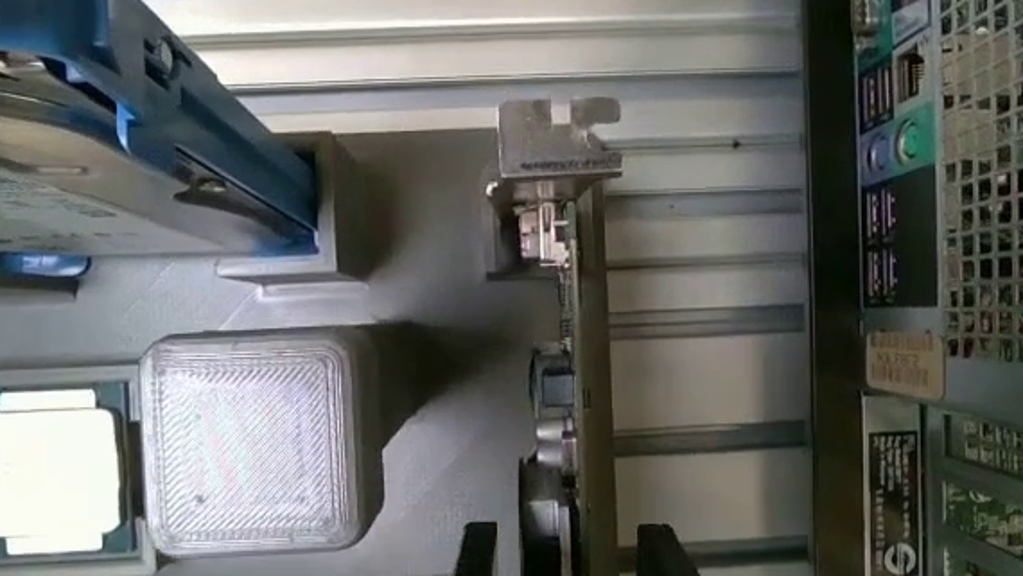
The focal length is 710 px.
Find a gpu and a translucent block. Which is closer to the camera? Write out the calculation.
Gpu: pixel (582, 356), depth: about 15.3 cm
Translucent block: pixel (259, 436), depth: about 8.9 cm
Comparison: 8.9 < 15.3
Closer: translucent block
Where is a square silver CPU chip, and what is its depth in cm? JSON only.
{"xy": [51, 471], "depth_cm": 21.0}
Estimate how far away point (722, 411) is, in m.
0.238
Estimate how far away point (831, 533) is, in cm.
22.2
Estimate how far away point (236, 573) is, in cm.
22.8
